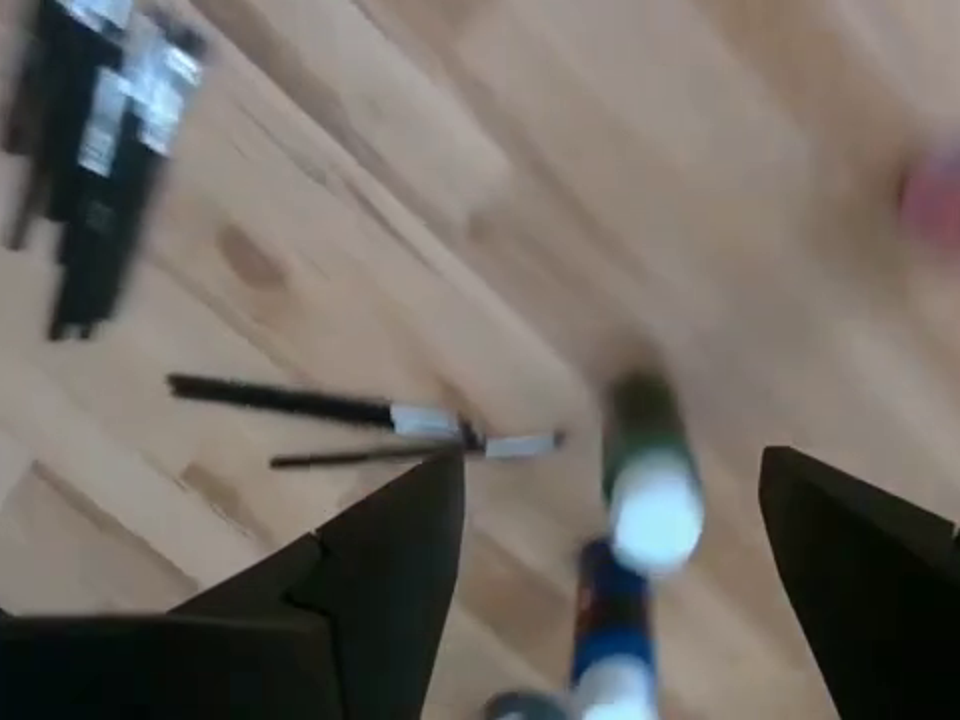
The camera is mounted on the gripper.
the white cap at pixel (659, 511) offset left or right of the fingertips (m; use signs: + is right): +0.017
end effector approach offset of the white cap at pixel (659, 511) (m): 0.069
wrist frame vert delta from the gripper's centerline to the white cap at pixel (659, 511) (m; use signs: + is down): +0.053
